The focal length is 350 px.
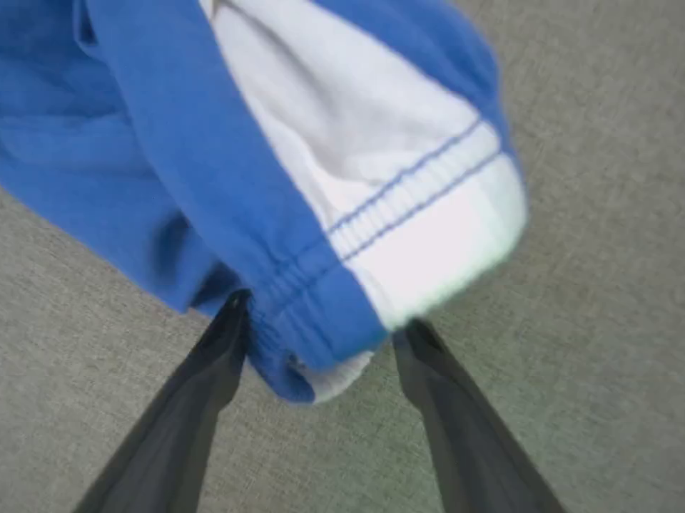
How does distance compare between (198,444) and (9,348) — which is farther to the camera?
(9,348)

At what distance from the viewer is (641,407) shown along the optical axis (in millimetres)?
116

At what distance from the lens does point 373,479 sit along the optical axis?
0.118 meters

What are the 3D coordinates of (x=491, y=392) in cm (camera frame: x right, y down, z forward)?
(4.8, 4.5, 11.7)

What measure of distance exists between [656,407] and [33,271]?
22.3 cm

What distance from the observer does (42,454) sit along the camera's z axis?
0.416 feet

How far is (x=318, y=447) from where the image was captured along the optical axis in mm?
119

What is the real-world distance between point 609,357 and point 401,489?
81mm

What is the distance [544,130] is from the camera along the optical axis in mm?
122

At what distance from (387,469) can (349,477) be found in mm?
13

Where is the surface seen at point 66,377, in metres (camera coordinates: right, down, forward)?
(-0.103, 0.046, 0.123)

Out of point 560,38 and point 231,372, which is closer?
point 231,372

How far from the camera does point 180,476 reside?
0.059 m

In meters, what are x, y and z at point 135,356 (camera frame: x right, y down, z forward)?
(-0.074, 0.036, 0.121)

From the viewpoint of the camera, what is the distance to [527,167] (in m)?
0.121

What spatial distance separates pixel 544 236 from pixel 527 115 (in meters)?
0.042

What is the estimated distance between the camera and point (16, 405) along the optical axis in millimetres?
126

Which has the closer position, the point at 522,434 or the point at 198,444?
the point at 198,444

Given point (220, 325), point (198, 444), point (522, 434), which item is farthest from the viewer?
point (522, 434)

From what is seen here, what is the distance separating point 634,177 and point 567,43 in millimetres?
53

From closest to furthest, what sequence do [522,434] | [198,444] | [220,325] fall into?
1. [198,444]
2. [220,325]
3. [522,434]

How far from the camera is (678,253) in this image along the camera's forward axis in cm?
11.9

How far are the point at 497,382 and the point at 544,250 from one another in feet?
0.150
